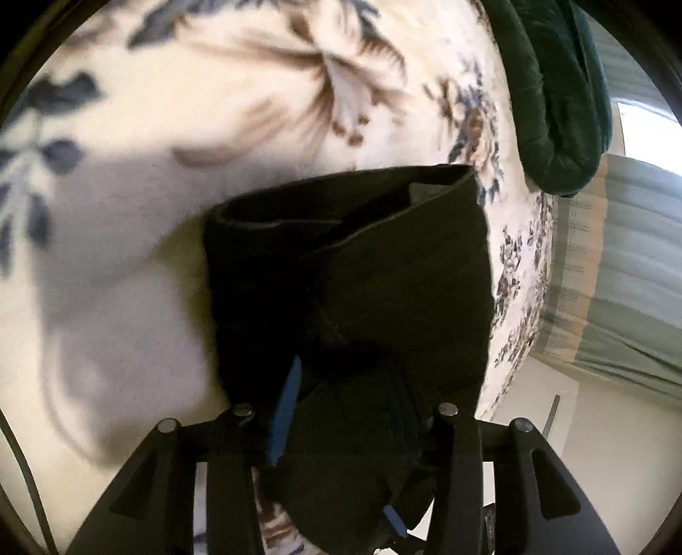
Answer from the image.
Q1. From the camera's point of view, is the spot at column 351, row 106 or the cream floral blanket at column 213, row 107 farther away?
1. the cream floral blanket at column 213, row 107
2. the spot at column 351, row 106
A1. 2

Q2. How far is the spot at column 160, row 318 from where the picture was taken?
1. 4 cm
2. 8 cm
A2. 2

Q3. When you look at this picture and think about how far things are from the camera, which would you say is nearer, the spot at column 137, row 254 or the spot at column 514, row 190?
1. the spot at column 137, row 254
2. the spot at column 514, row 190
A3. 1

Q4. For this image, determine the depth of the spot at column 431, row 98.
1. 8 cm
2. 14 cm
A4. 2

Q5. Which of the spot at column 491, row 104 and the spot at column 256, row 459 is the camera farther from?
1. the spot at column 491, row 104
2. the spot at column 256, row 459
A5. 1

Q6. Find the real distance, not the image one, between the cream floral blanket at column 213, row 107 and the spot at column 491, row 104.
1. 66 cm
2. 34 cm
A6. 2

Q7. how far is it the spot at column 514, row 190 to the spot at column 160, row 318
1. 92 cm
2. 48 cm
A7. 2

